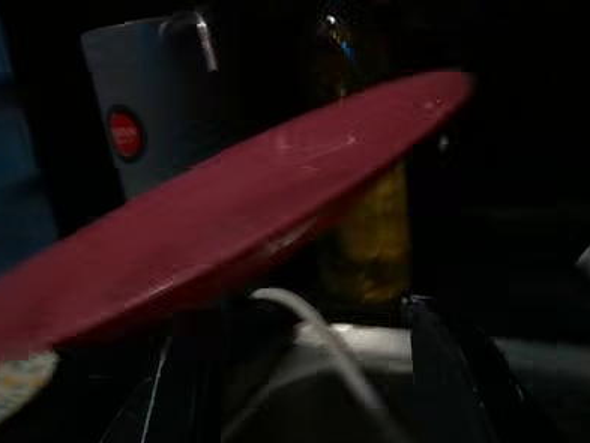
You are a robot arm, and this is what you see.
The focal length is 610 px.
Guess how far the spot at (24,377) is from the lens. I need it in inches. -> 17.4in
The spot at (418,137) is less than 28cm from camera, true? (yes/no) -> yes
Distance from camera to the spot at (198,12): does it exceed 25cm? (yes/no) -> yes
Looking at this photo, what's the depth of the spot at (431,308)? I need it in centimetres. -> 10.4cm
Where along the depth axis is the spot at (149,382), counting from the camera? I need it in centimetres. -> 8.0cm
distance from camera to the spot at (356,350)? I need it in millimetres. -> 480mm
